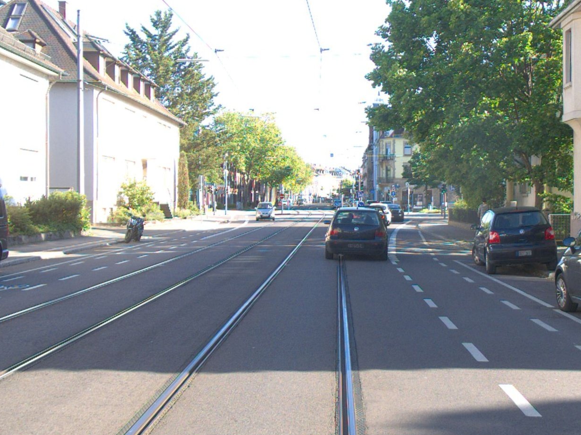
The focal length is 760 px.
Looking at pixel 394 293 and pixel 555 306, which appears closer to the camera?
pixel 555 306

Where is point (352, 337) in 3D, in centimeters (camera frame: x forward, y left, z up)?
(871, -71, -131)

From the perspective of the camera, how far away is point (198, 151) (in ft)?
226

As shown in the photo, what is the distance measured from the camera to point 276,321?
986 cm

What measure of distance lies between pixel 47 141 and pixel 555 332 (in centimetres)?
3031

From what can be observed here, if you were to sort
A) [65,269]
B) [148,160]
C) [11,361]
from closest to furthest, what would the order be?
[11,361], [65,269], [148,160]

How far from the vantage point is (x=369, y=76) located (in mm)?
29930

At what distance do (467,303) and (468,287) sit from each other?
2446 millimetres

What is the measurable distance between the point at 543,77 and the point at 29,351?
19778 millimetres

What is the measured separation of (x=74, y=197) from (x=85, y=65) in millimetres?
12716

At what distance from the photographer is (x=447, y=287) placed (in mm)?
13848

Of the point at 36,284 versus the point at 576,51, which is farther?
the point at 576,51

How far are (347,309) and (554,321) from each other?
298 centimetres

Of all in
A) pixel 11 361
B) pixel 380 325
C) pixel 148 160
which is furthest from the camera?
pixel 148 160

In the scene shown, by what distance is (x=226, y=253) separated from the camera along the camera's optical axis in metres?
23.3

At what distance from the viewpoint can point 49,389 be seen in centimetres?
652

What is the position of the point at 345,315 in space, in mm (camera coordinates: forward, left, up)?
(10698, -772, -1319)

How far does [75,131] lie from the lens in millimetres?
42343

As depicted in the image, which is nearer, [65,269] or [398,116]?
[65,269]

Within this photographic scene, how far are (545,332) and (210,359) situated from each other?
4.09m

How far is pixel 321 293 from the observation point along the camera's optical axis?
12877 millimetres

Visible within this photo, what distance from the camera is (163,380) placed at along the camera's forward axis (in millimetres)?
6758

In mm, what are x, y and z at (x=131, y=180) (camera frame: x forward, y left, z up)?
(46773, 9513, 2161)
